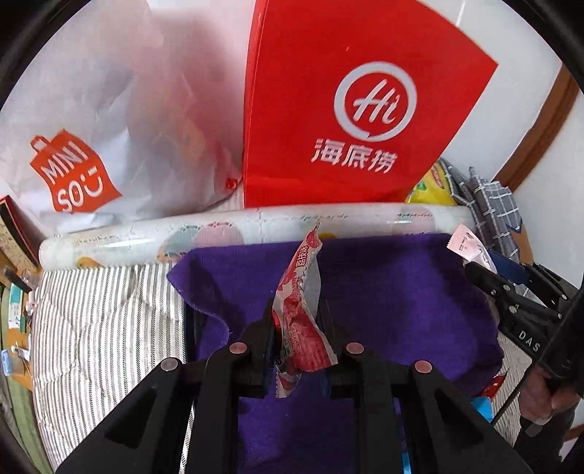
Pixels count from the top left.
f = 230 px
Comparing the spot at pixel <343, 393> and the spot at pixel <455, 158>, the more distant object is the spot at pixel <455, 158>.
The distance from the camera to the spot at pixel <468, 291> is 23 cm.
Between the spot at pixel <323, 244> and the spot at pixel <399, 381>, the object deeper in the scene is the spot at pixel <323, 244>.
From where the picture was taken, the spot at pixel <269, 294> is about 20 cm away.
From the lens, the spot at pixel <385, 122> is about 18 cm away.
